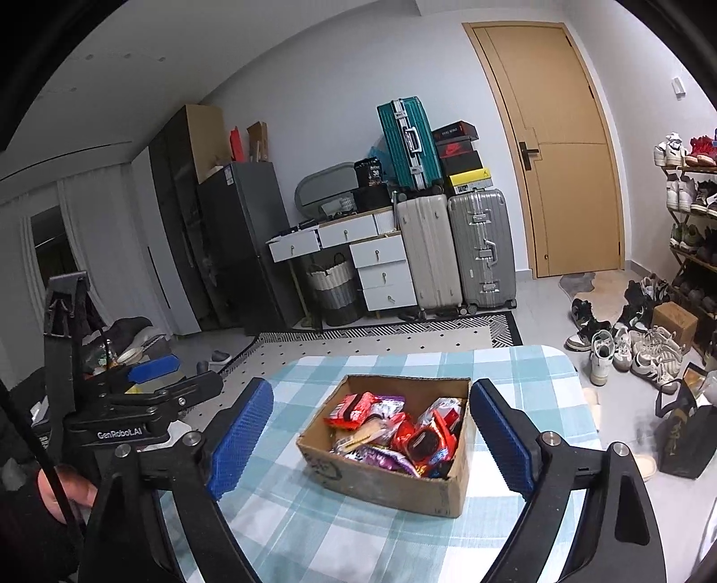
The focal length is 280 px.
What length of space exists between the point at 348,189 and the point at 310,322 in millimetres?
1103

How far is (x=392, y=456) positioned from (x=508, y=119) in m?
2.221

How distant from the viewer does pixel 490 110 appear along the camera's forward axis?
4.910 feet

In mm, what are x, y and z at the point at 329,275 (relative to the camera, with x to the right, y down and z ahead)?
(-288, -247, 1897)

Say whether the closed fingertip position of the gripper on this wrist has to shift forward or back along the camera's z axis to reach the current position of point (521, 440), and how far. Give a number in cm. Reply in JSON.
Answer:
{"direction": "back", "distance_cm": 5.3}

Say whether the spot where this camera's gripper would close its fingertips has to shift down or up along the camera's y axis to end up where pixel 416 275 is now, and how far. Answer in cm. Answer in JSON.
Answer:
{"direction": "up", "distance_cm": 26.1}

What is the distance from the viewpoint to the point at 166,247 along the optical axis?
91.33 inches

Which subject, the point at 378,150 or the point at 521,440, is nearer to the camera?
the point at 521,440

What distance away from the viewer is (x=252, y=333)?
2361 millimetres

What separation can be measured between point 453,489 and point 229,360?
208.4 cm

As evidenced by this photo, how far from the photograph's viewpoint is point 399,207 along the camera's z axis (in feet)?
5.163

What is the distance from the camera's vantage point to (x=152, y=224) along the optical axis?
2255 millimetres

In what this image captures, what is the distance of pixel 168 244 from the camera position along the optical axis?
230.5cm

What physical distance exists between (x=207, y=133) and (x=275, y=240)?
4.865 ft

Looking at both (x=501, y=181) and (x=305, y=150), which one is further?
(x=305, y=150)

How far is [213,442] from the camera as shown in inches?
2.95

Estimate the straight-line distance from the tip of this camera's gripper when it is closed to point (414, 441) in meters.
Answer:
0.194

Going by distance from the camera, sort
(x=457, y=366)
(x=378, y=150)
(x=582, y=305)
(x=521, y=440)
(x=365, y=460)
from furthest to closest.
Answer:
1. (x=378, y=150)
2. (x=582, y=305)
3. (x=457, y=366)
4. (x=365, y=460)
5. (x=521, y=440)

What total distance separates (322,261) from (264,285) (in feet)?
1.758

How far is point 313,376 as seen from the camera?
2.125 feet

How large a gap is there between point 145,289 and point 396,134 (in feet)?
10.576

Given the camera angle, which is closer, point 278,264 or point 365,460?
point 365,460

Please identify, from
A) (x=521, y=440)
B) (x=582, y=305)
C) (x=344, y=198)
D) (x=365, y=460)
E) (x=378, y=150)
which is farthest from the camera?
(x=344, y=198)

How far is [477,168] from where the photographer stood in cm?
145.2

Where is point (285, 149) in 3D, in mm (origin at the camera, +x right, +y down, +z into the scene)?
(-758, -1426, 2046)

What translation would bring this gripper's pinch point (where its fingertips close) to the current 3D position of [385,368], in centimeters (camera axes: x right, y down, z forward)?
(3.1, 9.3, 47.9)

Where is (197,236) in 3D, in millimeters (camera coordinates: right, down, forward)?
(-1640, -706, 2166)
